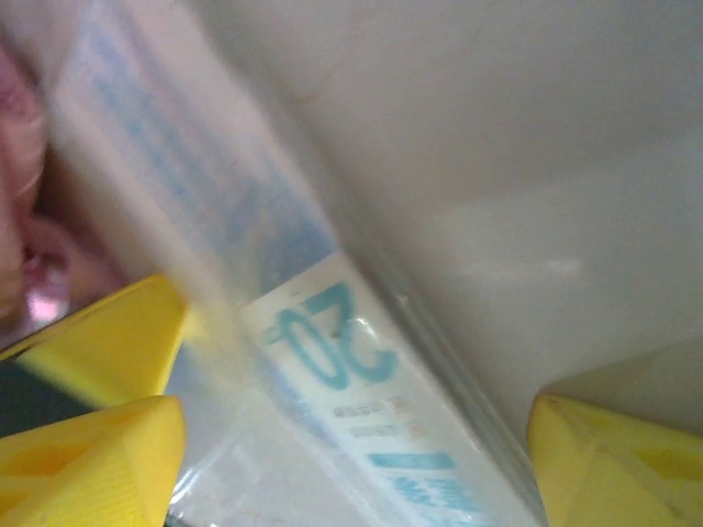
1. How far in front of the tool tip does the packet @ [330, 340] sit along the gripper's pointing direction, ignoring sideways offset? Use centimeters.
2.9 cm from the fingertips.
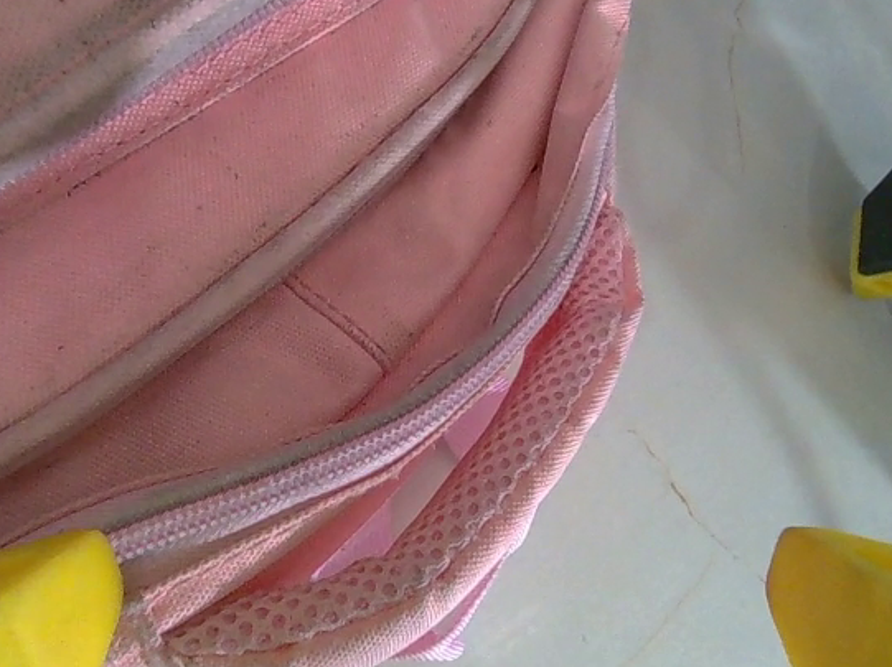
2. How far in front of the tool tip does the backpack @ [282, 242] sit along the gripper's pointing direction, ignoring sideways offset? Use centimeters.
4.2 cm from the fingertips.
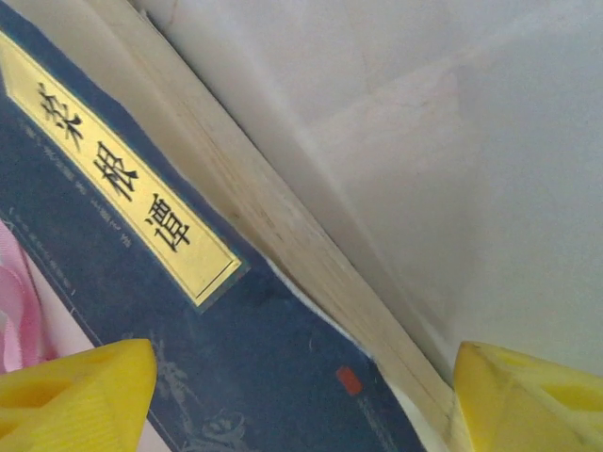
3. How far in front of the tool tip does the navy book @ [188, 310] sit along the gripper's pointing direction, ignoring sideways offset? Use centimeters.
2.4 cm from the fingertips.
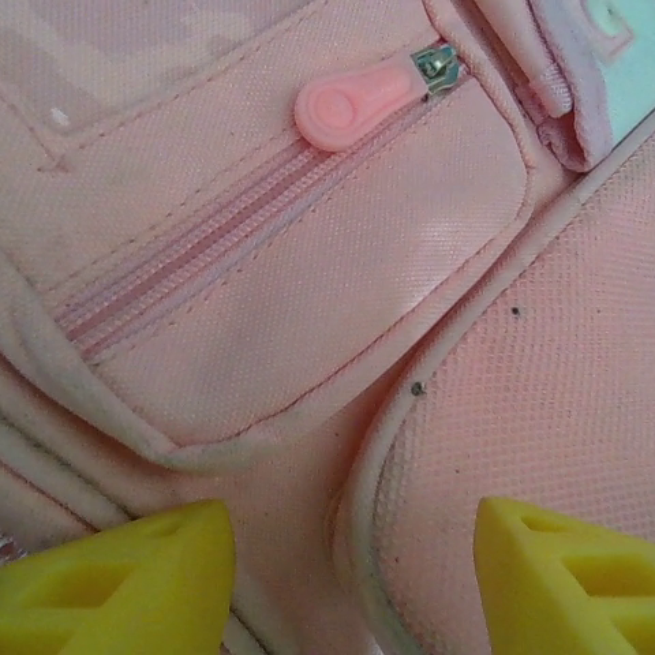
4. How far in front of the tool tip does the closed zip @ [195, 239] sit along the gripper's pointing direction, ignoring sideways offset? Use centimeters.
1.3 cm from the fingertips.
